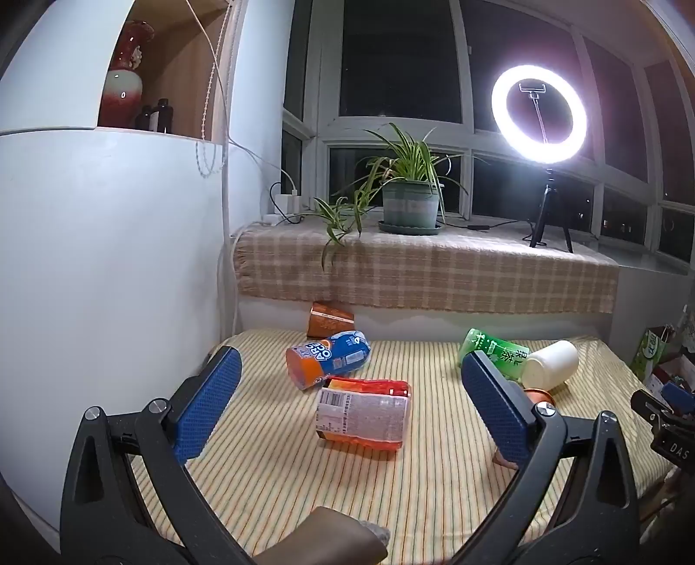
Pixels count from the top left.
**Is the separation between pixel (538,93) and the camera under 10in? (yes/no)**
no

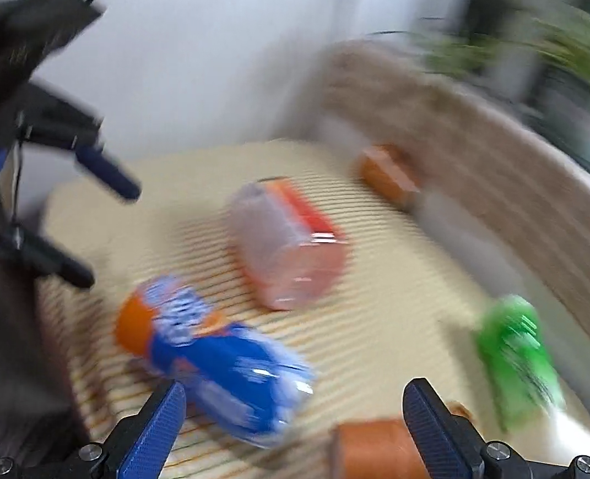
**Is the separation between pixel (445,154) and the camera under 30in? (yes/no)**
yes

